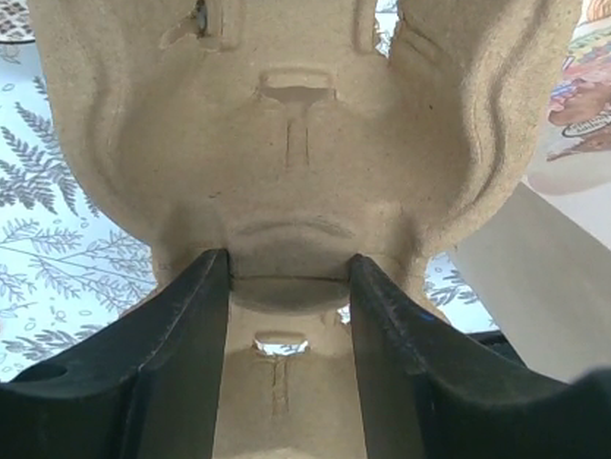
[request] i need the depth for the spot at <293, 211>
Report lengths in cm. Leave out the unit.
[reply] 14.3
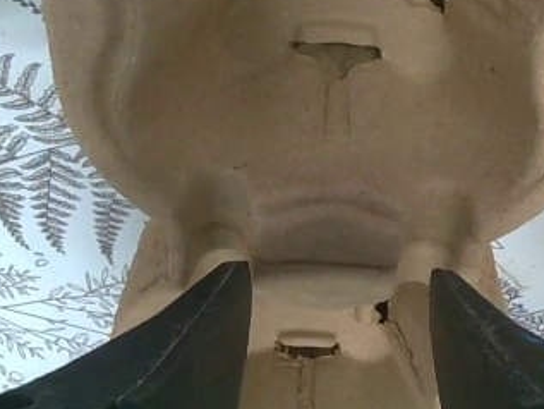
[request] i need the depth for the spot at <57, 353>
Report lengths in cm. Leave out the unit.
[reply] 29.3
